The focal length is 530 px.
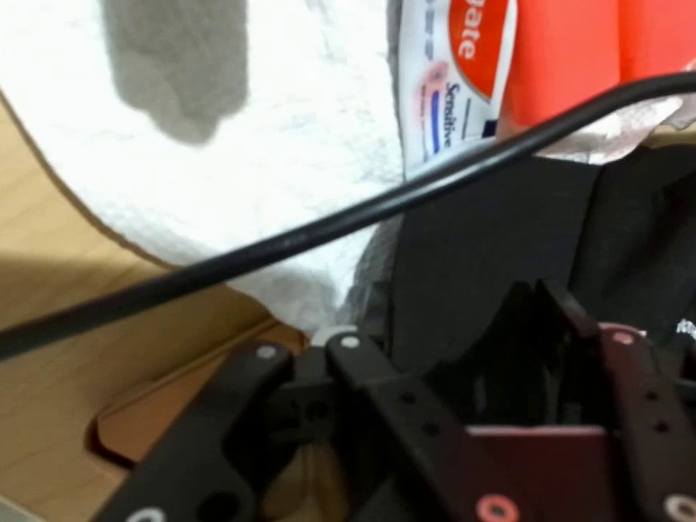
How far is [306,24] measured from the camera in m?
0.135

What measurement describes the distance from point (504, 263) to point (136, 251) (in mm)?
114

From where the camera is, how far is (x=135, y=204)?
130 millimetres

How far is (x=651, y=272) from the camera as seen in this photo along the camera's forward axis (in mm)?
184

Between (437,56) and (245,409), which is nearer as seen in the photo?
(245,409)

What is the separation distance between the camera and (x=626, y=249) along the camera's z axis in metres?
0.194

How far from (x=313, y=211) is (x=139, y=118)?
5.5 centimetres

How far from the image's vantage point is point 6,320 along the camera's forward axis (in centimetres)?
13.1

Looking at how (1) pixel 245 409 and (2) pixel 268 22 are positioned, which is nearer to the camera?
(1) pixel 245 409

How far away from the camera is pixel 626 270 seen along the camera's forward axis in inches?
7.44

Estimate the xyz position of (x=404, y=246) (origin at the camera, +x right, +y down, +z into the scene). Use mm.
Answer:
(17, -4, 160)

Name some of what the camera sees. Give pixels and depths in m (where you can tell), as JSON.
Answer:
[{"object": "black cable", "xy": [191, 283]}, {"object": "cap", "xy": [481, 262], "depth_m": 0.172}]

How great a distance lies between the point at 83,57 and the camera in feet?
0.372

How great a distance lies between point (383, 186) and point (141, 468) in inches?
4.26

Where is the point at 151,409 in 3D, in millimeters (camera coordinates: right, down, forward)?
(-51, 39, 141)

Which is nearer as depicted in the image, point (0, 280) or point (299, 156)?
point (0, 280)

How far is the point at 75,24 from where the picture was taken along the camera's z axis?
0.363ft
